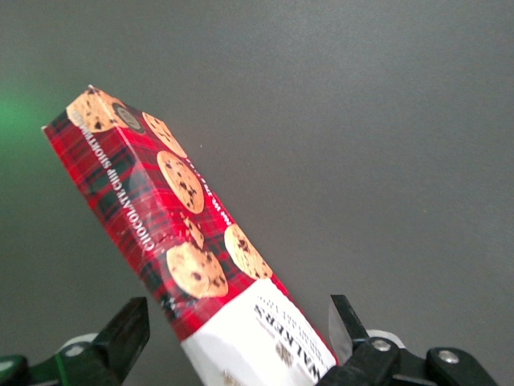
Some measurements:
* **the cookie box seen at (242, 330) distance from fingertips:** 1.9 cm
